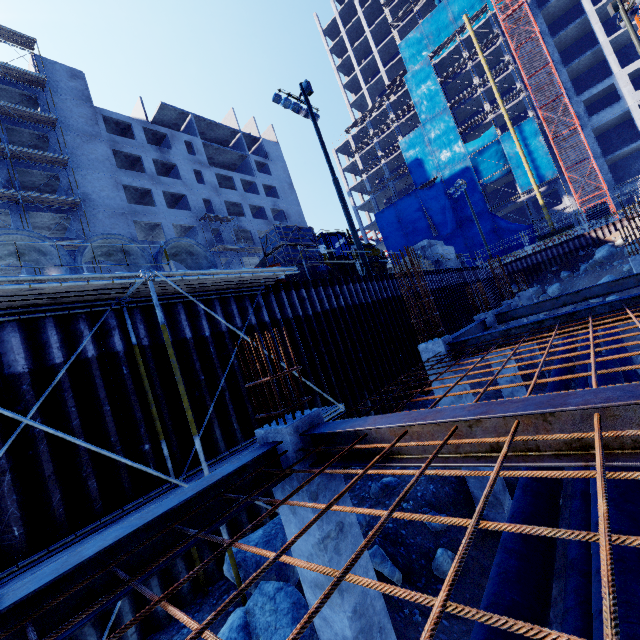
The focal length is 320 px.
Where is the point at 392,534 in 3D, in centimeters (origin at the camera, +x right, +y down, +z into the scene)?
(158, 468, 698)

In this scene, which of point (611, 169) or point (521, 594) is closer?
point (521, 594)

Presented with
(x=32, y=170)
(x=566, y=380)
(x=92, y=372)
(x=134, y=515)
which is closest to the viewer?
(x=134, y=515)

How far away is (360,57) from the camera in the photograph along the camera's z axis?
61.3m

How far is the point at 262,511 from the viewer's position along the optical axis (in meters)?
7.75

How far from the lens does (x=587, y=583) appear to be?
3660mm

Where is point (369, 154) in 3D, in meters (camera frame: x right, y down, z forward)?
(8.55, -28.57, 55.25)

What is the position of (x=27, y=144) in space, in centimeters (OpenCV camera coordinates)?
(-2738, -1643, 2995)

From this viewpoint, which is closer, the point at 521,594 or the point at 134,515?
the point at 521,594

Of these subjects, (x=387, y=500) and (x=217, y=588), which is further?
(x=387, y=500)

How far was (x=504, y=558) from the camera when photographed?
438 cm

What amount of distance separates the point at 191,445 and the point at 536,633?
7.33 m

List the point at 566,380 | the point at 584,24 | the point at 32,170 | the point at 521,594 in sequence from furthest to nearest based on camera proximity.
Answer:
1. the point at 584,24
2. the point at 32,170
3. the point at 566,380
4. the point at 521,594

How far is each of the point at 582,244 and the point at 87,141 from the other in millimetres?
51302

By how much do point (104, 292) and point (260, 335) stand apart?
13.7ft

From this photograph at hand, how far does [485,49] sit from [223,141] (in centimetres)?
3842

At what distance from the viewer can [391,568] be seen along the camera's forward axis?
5.55 meters

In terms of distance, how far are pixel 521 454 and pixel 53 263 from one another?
921cm

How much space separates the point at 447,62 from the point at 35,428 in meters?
63.0

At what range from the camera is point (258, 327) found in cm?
951

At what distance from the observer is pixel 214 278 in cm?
750

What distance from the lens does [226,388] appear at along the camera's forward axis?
803 centimetres

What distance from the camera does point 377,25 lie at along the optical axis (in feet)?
184
